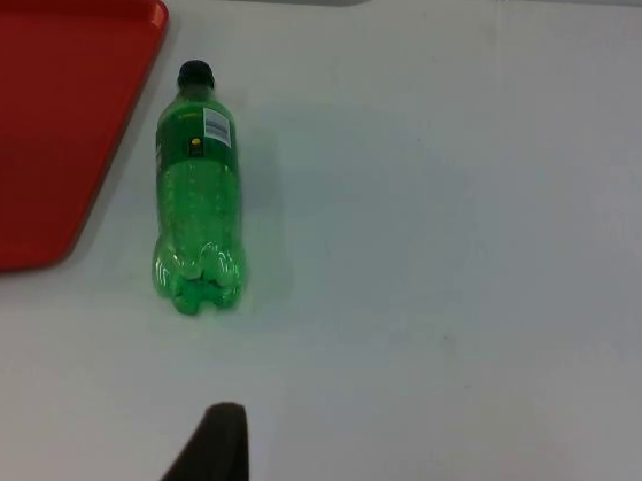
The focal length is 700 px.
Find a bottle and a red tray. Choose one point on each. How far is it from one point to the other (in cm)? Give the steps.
Bottle: pixel (199, 265), depth ≈ 46.4 cm
Red tray: pixel (32, 62), depth ≈ 67.2 cm
Gap in the image plane ≈ 26.4 cm
Depth gap = 67.2 - 46.4 = 20.8 cm
Straight-line distance = √(gap in the image plane² + depth gap²) = √(26.4² + 20.8²) = 33.6 cm
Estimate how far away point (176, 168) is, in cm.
48.8
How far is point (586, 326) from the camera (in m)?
0.456
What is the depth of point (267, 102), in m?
0.622
